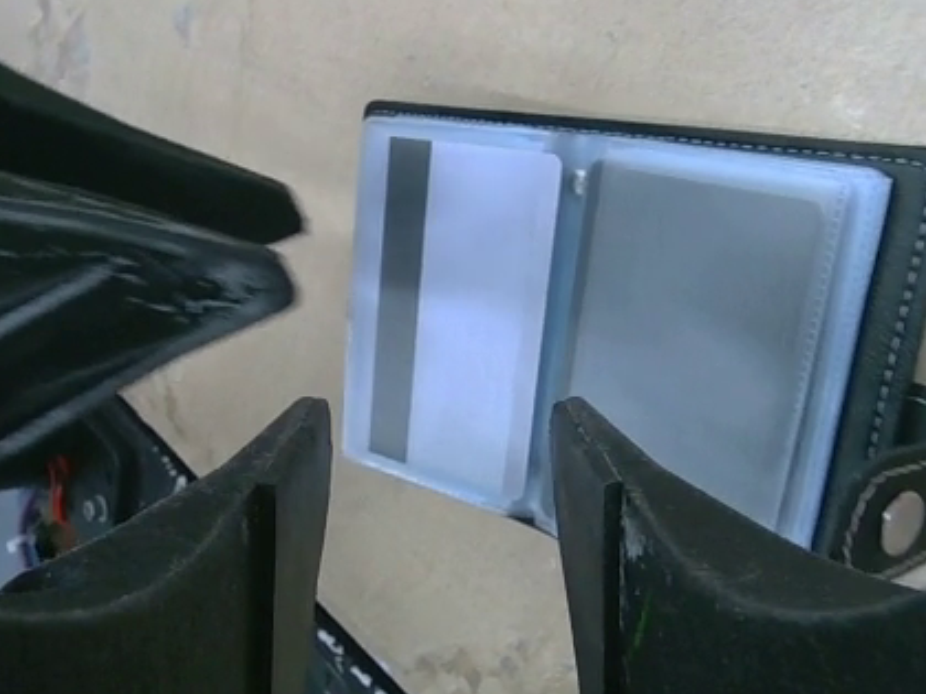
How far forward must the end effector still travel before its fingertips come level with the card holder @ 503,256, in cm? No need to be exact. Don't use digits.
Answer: Six centimetres
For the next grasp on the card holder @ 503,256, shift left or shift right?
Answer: Right
